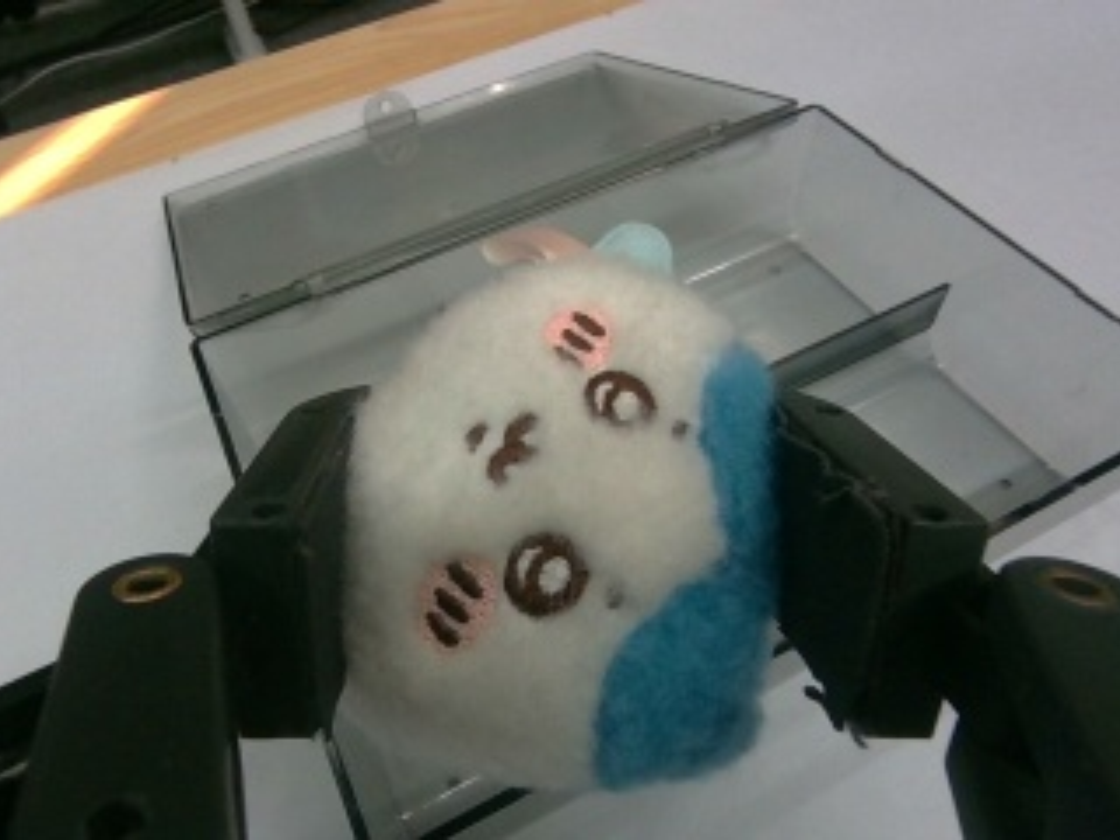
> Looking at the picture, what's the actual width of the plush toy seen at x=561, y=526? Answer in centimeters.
4.4 centimeters
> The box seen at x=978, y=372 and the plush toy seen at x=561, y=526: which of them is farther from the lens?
the box
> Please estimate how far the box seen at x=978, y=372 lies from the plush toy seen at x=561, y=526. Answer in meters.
0.177 meters
